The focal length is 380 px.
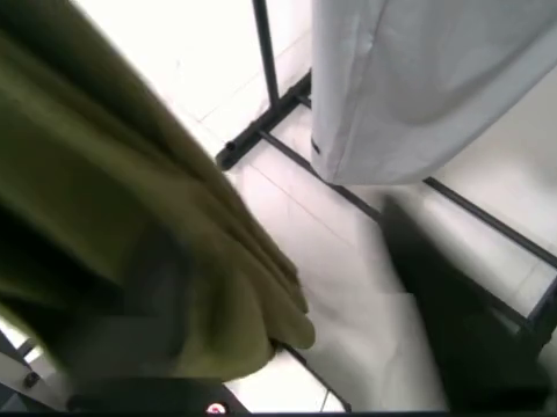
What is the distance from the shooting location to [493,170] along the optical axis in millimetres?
842

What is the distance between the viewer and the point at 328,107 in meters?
0.464

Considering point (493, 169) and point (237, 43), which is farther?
point (237, 43)

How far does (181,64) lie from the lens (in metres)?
1.067

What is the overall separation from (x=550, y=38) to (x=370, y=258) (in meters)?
0.484

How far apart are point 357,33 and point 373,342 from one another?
22.32 inches

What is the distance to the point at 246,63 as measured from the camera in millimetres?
1042

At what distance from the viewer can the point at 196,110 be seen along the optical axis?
0.992 metres

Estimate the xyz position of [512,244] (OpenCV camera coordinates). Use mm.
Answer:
(468, 73, 774)

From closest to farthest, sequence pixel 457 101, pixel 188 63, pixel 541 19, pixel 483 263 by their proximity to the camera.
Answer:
1. pixel 541 19
2. pixel 457 101
3. pixel 483 263
4. pixel 188 63

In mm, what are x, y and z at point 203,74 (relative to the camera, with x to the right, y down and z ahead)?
(-212, -378, 1041)

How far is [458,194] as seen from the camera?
82.8cm

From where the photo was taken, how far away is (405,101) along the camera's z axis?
0.457 meters

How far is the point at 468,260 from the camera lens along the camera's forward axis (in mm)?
769

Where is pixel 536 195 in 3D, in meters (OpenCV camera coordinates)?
(0.541, -0.028, 0.811)

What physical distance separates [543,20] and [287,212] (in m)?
0.565

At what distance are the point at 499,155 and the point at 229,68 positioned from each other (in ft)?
2.329

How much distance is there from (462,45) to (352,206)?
481mm

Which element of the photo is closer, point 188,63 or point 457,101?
point 457,101

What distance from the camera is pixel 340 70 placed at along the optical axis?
0.406 m

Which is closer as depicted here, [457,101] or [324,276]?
[457,101]

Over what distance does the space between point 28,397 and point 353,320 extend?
1.892 feet

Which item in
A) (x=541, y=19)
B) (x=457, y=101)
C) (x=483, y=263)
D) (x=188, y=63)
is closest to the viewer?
(x=541, y=19)
